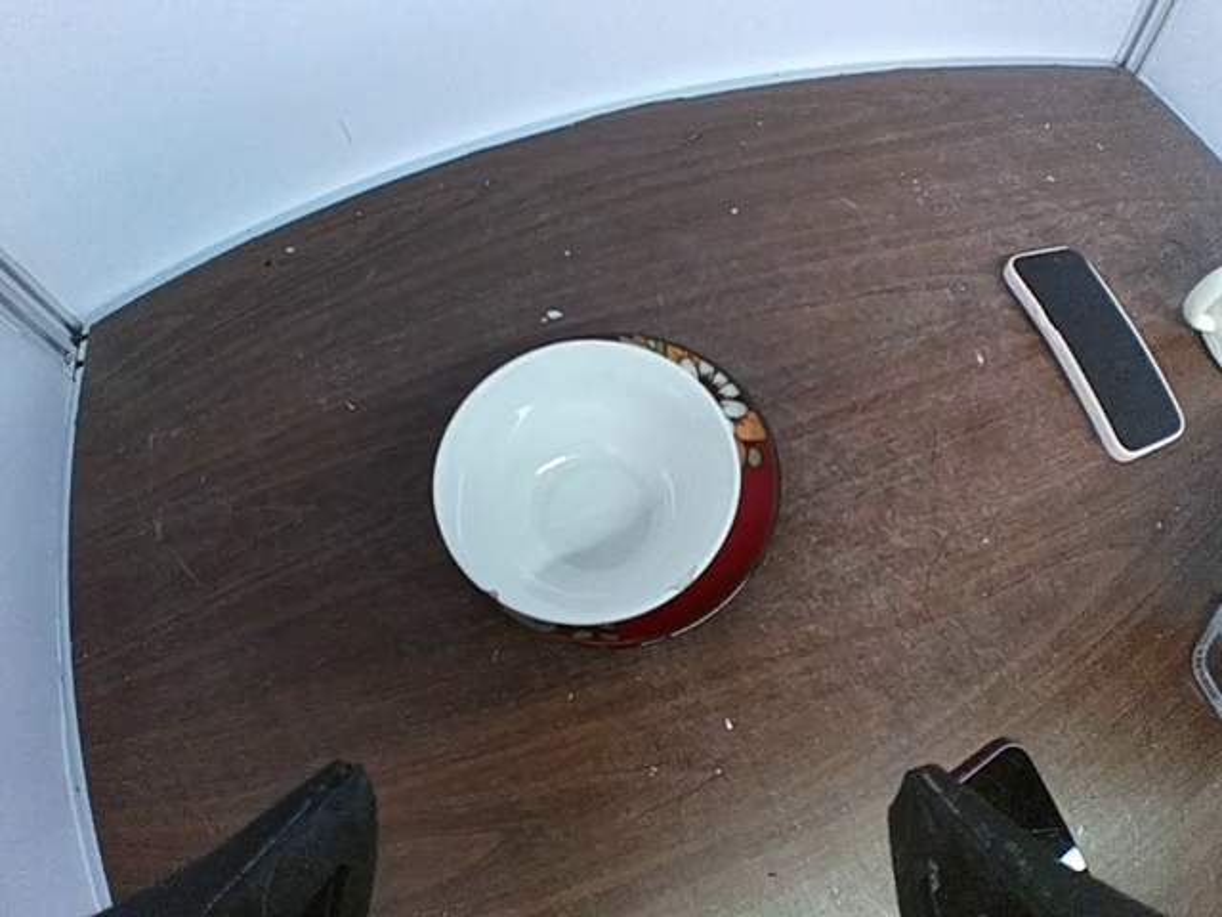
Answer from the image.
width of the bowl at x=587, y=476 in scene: 5 inches.
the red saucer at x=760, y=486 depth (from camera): 11 inches.
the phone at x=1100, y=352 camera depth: 13 inches.
